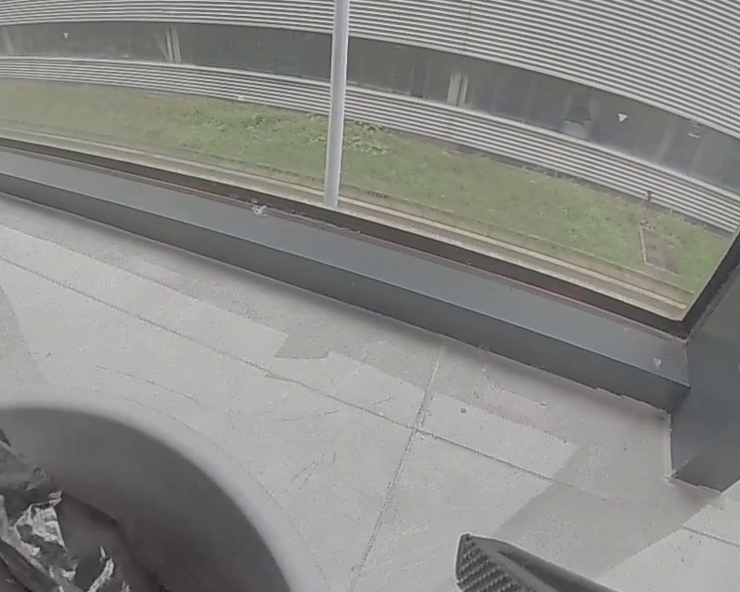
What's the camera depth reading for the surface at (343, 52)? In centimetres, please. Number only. 46.2
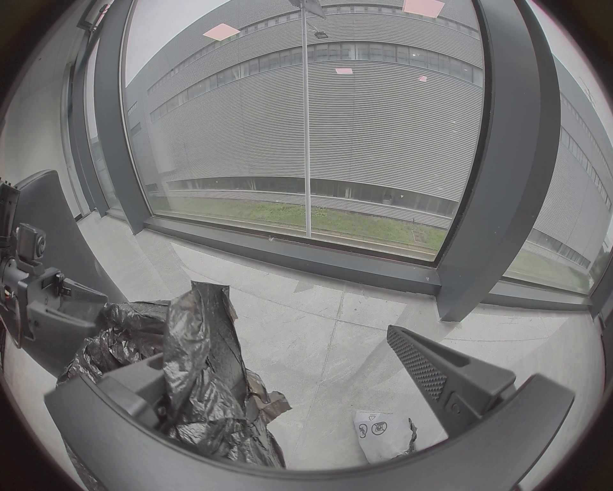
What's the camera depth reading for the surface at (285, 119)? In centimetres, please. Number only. 33.6
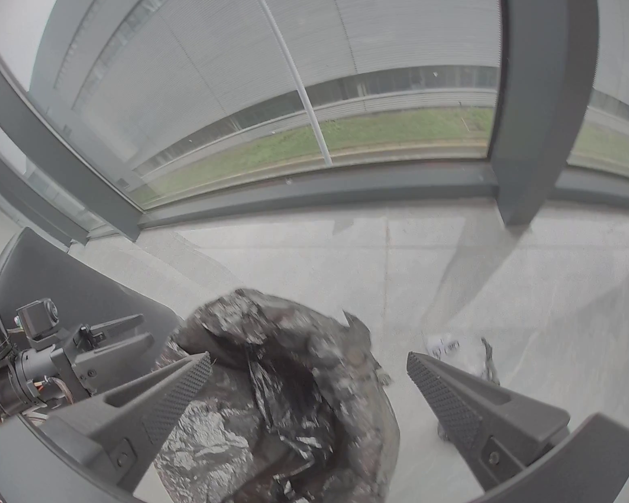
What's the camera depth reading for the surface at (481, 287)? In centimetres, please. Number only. 32.4
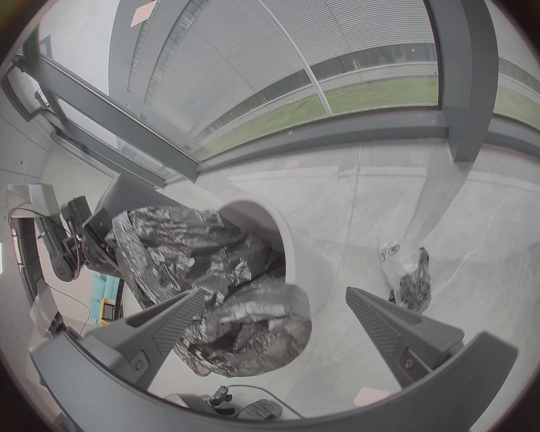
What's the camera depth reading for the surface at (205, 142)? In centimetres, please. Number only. 83.7
